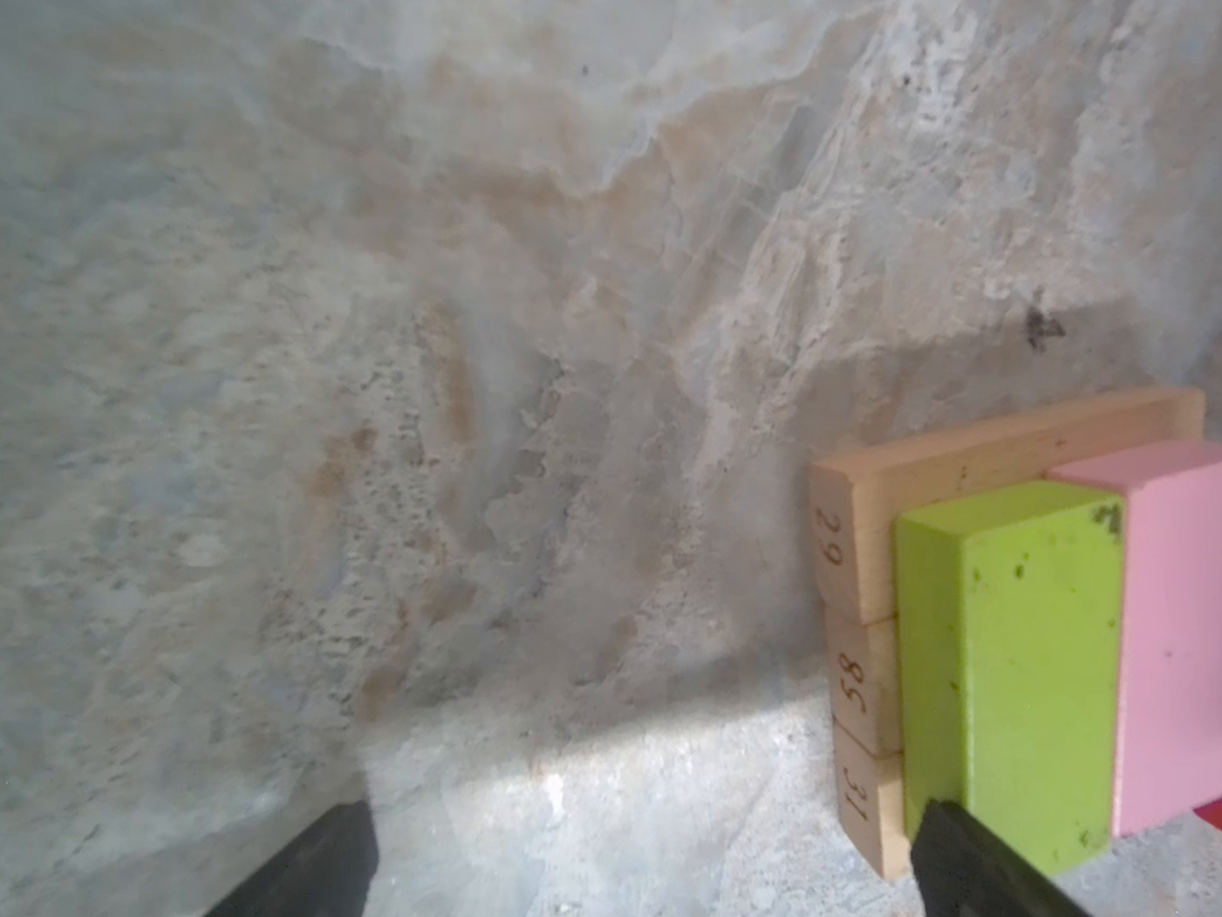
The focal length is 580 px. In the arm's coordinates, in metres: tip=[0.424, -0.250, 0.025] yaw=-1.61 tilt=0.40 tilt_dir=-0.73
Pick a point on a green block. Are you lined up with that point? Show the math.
Green block: at (1013, 667)
Going straight down, the gripper lands at: (619, 782)
Error right in the image ~ 0.057 m
Error up in the image ~ 0.027 m
Image right, in the arm's axes = (cos(yaw), sin(yaw)) = (cos(-1.61), sin(-1.61)) = (-0.039, -0.999)
Image up, in the arm's axes = (-sin(yaw), cos(yaw)) = (0.999, -0.039)
Move = error right * image right + error up * image up = 0.057 * (-0.039, -0.999) + 0.027 * (0.999, -0.039) = (0.025, -0.058) m
Goal = tip + move = (0.424, -0.250) + (0.025, -0.058) = (0.449, -0.308) m
Length of the move = sqrt(0.025**2 + (-0.058)**2) = 0.063 m
Lined up (within 0.02 m)? 0.063 >= 0.02, so no
